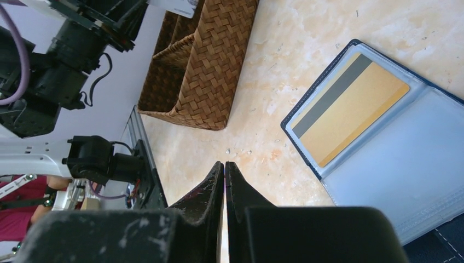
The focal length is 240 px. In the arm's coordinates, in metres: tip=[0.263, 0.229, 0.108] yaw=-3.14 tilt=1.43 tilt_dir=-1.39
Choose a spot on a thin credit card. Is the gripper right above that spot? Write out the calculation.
Thin credit card: pixel (364, 90)
Going straight down, the gripper lands at: (313, 190)
Offset right in the image ~ 0.066 m
Offset up in the image ~ 0.062 m
Image right, in the arm's axes = (cos(yaw), sin(yaw)) = (cos(-3.14), sin(-3.14)) = (-1.000, -0.002)
Image up, in the arm's axes = (-sin(yaw), cos(yaw)) = (0.002, -1.000)
Move = offset right * image right + offset up * image up = 0.066 * (-1.000, -0.002) + 0.062 * (0.002, -1.000) = (-0.066, -0.062) m
Goal = tip + move = (0.263, 0.229) + (-0.066, -0.062) = (0.197, 0.167) m
Distance to move = sqrt((-0.066)**2 + (-0.062)**2) = 0.091 m
Lined up (within 0.02 m)? 0.091 >= 0.02, so no
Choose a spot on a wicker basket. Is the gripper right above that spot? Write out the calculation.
Wicker basket: pixel (200, 49)
Going straight down, the gripper lands at: (313, 190)
Offset right in the image ~ -0.082 m
Offset up in the image ~ 0.181 m
Image right, in the arm's axes = (cos(yaw), sin(yaw)) = (cos(-3.14), sin(-3.14)) = (-1.000, -0.002)
Image up, in the arm's axes = (-sin(yaw), cos(yaw)) = (0.002, -1.000)
Move = offset right * image right + offset up * image up = -0.082 * (-1.000, -0.002) + 0.181 * (0.002, -1.000) = (0.082, -0.181) m
Goal = tip + move = (0.263, 0.229) + (0.082, -0.181) = (0.345, 0.048) m
Distance to move = sqrt(0.082**2 + (-0.181)**2) = 0.199 m
Lined up (within 0.02 m)? 0.199 >= 0.02, so no
